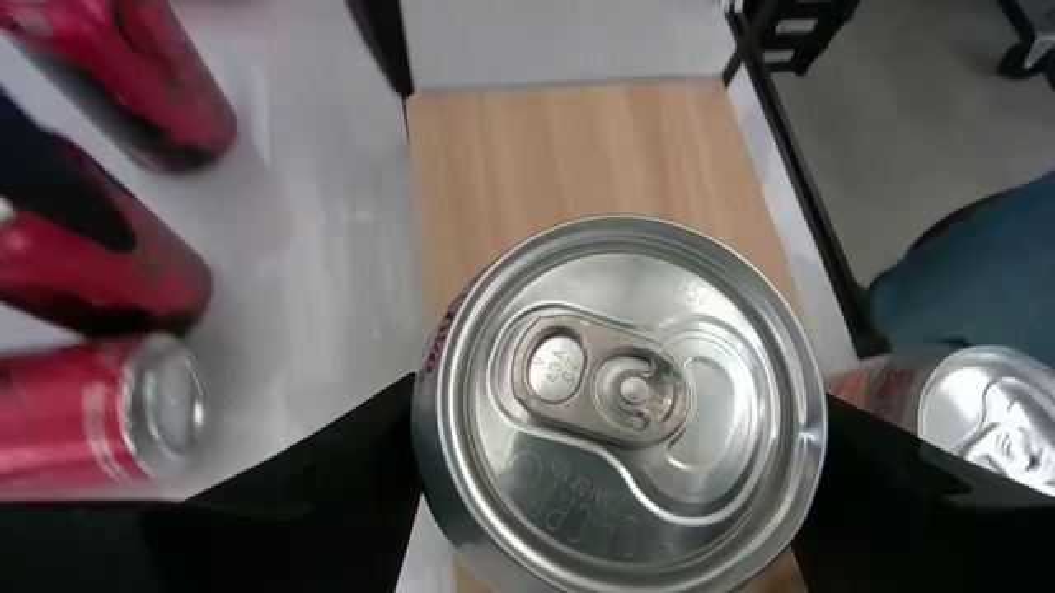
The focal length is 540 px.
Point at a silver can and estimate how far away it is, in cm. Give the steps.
Position in the image: (620, 427)
Endpoints: (414, 403), (823, 403)
Size in pixels = 823 − 414 = 409 px
Physical size ≈ 6.2 cm
Distance = focal length × physical size ÷ size in pixels = 540 × 6.2 ÷ 409 = 8.2 cm
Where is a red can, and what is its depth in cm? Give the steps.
Position in the image: (101, 397)
Endpoints: (91, 343), (106, 482)
Size in pixels = √((106 − 91)² + (482 − 343)²) = 140 px
Physical size ≈ 5.8 cm
Distance = focal length × physical size ÷ size in pixels = 540 × 5.8 ÷ 140 = 22.4 cm
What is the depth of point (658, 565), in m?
0.07
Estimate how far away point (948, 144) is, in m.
1.44
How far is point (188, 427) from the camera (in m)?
0.24
